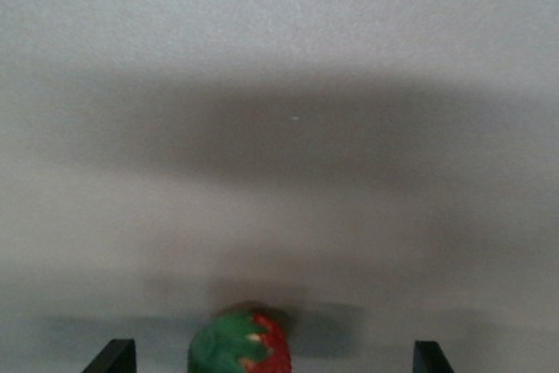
The strawberry sideways from the fingers: how far? Measure in m. Round it. -> Best guess: 0.01 metres left.
